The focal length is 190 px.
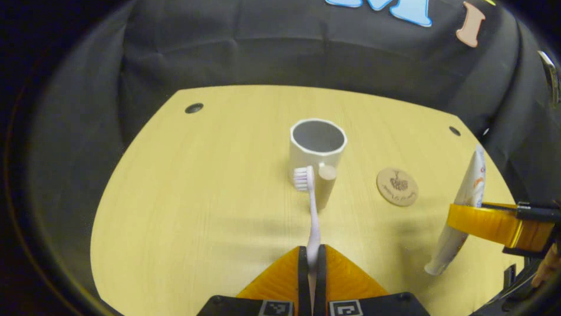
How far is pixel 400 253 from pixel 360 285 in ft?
0.678

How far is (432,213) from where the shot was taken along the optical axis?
24.9cm

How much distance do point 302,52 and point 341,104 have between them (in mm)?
269

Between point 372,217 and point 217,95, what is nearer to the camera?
point 372,217

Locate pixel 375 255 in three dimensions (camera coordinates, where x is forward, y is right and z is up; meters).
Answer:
(0.210, 0.132, -0.158)

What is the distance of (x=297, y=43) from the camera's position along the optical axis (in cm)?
54.4

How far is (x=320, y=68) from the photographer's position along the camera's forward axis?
0.604 meters

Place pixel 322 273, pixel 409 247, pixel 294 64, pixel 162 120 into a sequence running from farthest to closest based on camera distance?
pixel 294 64 > pixel 162 120 > pixel 409 247 > pixel 322 273

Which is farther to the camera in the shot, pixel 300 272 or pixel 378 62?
pixel 378 62

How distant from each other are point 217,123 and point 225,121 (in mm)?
21

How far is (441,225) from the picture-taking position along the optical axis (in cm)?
22.6

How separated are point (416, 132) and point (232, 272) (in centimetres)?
57.1

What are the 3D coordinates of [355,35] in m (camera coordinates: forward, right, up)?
(0.482, 0.235, 0.491)

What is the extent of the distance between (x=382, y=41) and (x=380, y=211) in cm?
64.5

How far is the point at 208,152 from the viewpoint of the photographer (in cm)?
36.3

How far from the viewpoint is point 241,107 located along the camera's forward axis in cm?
49.4

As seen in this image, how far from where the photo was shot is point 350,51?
0.535m

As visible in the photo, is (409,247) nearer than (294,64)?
Yes

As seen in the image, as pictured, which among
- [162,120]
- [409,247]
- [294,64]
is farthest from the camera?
[294,64]

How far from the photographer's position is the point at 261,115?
46.3 centimetres

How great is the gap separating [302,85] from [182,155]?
0.516m

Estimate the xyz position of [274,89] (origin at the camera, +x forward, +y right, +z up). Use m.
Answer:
(0.586, -0.026, 0.257)

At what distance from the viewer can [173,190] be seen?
296mm
